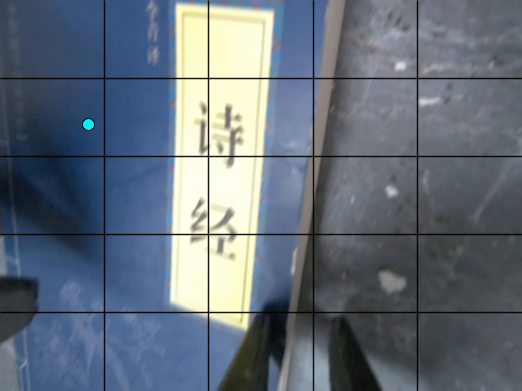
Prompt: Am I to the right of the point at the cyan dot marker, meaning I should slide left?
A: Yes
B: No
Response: A

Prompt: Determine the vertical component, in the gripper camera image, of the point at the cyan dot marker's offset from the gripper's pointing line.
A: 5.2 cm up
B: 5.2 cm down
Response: A

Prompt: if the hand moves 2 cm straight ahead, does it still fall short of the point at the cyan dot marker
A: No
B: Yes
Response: B

